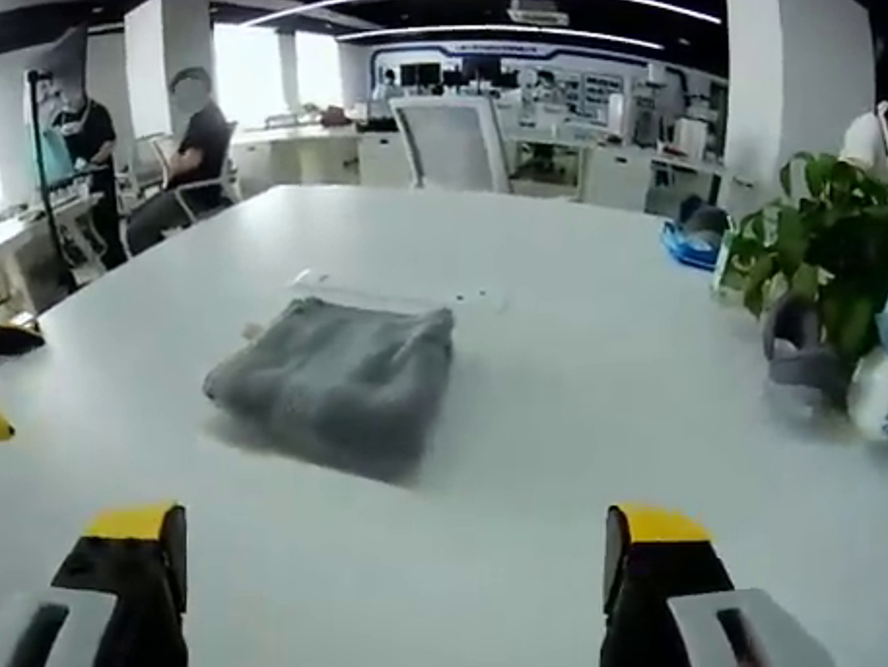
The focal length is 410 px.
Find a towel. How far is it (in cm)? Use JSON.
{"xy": [333, 378], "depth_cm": 33.0}
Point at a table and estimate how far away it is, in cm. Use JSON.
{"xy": [556, 360], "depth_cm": 39.3}
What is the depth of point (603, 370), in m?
0.373
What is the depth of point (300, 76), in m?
5.537
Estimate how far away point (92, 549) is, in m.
0.069
